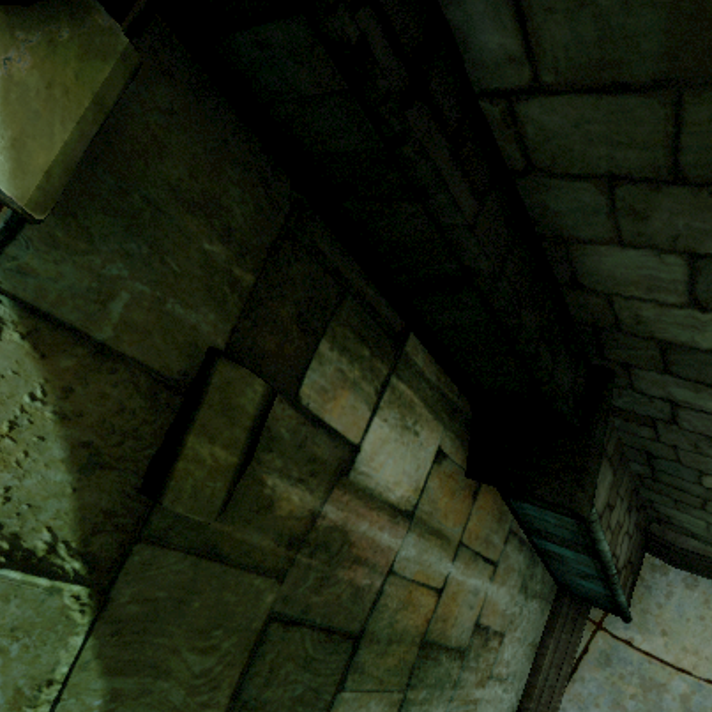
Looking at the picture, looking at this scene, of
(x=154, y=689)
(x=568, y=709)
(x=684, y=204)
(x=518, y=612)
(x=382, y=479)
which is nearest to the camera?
(x=684, y=204)

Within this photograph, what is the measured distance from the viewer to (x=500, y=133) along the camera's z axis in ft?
6.95

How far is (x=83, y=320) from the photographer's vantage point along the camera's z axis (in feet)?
5.55

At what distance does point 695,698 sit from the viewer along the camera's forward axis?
18.9 ft

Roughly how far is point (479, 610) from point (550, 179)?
382 cm

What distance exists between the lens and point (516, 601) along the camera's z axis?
5505 mm

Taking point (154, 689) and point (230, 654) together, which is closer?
point (154, 689)

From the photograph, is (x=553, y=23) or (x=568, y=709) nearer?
(x=553, y=23)

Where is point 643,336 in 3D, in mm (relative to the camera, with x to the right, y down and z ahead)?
(1423, -87, 2891)

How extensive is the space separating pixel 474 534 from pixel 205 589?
2.65m

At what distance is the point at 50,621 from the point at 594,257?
2.50 m

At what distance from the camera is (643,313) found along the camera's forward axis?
2.70 m

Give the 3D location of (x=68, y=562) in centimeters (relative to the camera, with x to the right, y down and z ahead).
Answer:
(-94, 67, 176)

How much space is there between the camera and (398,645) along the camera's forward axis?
369 cm

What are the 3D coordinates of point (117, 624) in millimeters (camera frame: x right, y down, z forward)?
(-859, 967, 1941)

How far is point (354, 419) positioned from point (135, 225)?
149 cm

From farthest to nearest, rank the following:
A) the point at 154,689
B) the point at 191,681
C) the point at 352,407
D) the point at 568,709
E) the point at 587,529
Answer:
the point at 568,709
the point at 587,529
the point at 352,407
the point at 191,681
the point at 154,689

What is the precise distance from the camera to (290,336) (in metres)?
2.41

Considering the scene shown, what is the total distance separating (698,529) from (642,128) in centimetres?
532

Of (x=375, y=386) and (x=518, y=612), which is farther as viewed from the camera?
(x=518, y=612)

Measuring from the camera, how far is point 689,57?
1524 millimetres

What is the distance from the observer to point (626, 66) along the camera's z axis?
5.38ft

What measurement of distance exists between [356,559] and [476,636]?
2367mm
